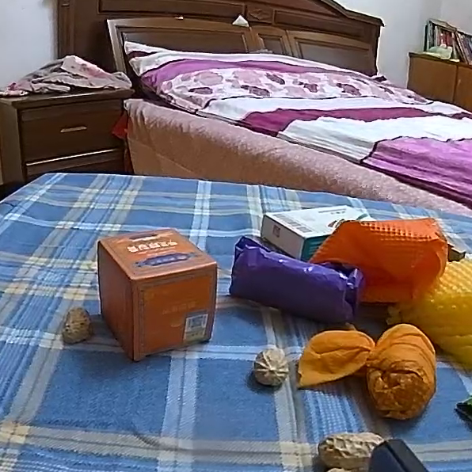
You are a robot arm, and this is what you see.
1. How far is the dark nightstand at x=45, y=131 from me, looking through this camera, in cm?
The camera is separated from the dark nightstand at x=45, y=131 by 157.5 cm.
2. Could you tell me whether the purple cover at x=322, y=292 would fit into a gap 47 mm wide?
Yes.
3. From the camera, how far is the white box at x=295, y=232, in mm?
The distance between the lens and the white box at x=295, y=232 is 328 mm.
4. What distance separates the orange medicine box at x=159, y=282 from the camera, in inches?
In camera coordinates, the orange medicine box at x=159, y=282 has a depth of 8.5 in.
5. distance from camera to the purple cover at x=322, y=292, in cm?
The range from the camera to the purple cover at x=322, y=292 is 25.0 cm.
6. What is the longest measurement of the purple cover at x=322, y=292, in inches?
The true length of the purple cover at x=322, y=292, not its pixel size, is 2.8 in.
